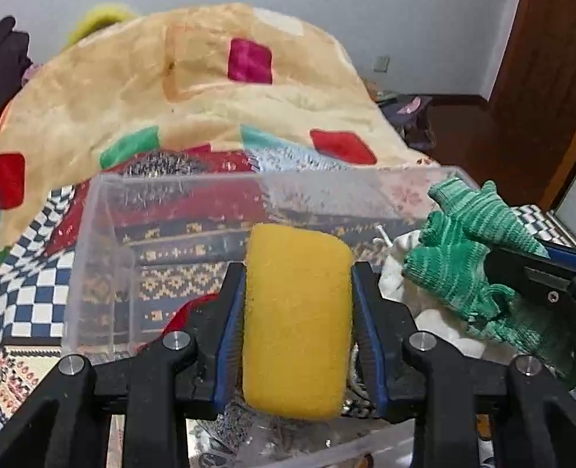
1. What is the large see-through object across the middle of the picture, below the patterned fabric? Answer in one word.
Bin
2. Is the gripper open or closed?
The gripper is closed around an object.
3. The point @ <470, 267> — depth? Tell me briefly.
Its depth is about 0.143 m.
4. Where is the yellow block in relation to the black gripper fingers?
Between the gripper fingers
